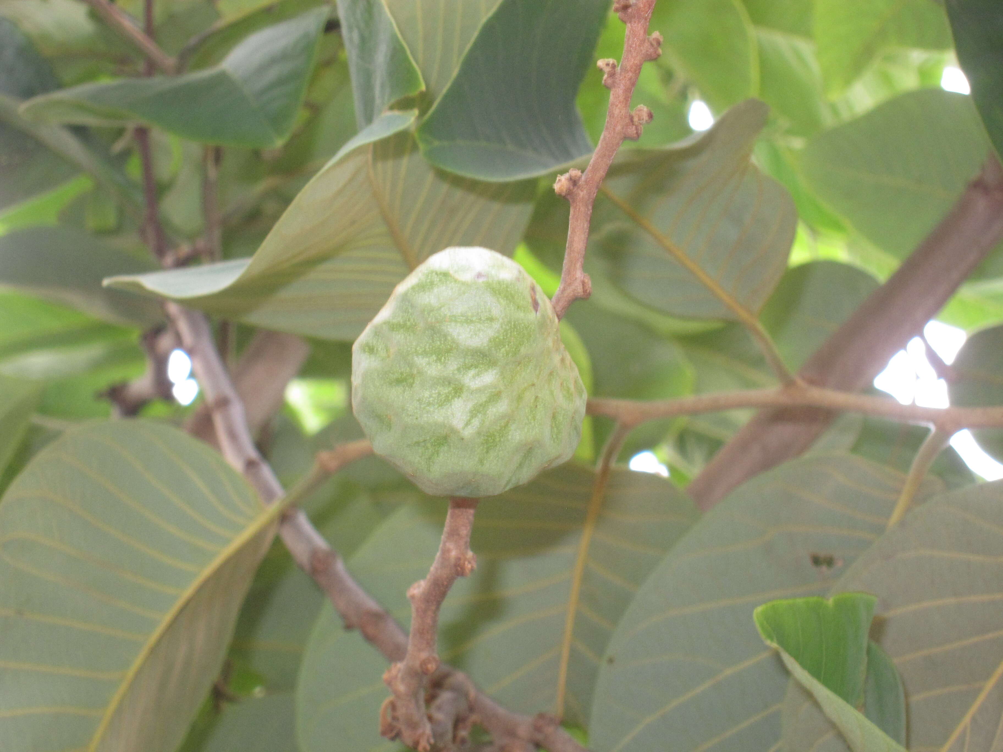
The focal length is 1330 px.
Tell which is farther away: the green leaf at pixel (351,239) or the green fruit at pixel (466,376). Use a full sentence. Between the green leaf at pixel (351,239) and the green fruit at pixel (466,376), the one lying at greater depth is the green leaf.
Does the green fruit at pixel (466,376) measure less than 3 cm from side to side? nope
Please determine how far apart the green leaf at pixel (351,239) and the green fruit at pixel (466,376) are. Use cm. Use a full sentence. The Euclidean distance from the green leaf at pixel (351,239) to the green fruit at pixel (466,376) measures 14.0 cm.
